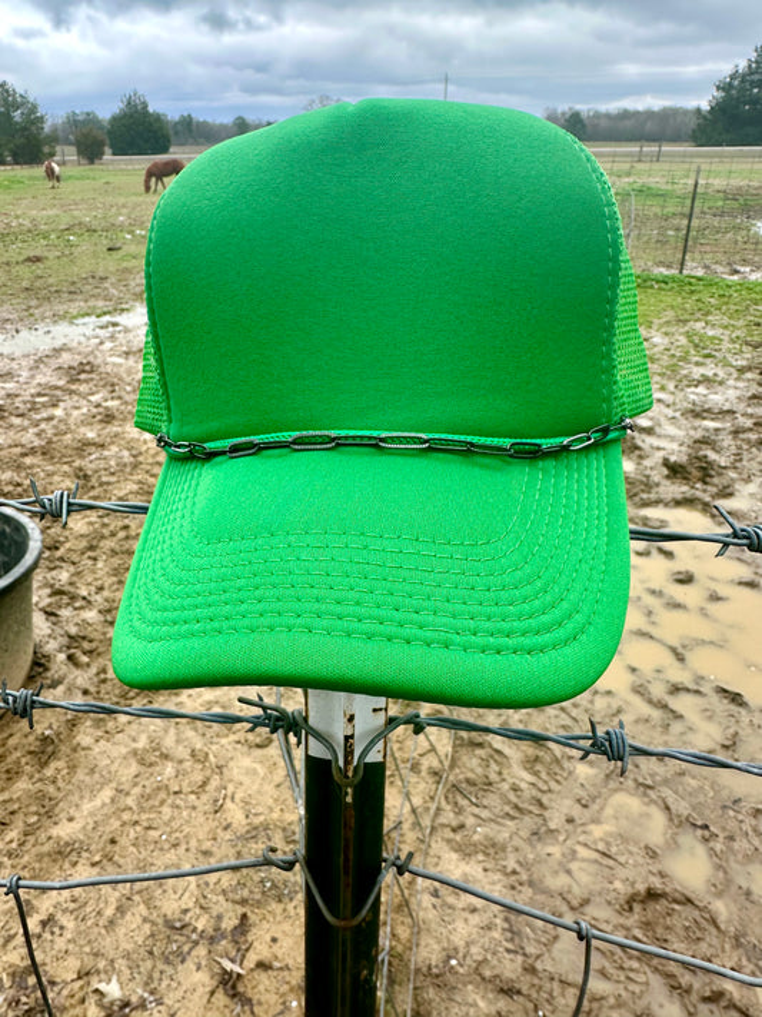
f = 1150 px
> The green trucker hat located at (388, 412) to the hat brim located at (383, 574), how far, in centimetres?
I'd say 7.5 centimetres.
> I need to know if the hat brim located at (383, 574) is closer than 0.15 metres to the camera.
No
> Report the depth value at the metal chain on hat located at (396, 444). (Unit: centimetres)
The camera is 41.5 centimetres from the metal chain on hat located at (396, 444).
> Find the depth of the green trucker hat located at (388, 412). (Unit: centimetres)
The depth is 42.0 centimetres.
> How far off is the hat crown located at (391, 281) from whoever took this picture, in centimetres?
Somewhere near 42.0 centimetres.
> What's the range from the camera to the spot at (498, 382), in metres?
About 0.420 metres from the camera.
